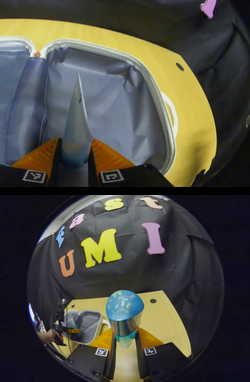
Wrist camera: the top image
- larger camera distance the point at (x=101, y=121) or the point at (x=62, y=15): The point at (x=62, y=15).
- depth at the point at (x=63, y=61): 21.2 centimeters.
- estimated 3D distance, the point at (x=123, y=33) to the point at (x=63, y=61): 36.3 centimeters.
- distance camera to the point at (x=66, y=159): 10.1 centimeters.
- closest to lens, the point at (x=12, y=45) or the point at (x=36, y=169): The point at (x=36, y=169).
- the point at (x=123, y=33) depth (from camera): 47.7 centimeters.
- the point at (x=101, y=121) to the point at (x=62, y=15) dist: 42.4 centimeters.
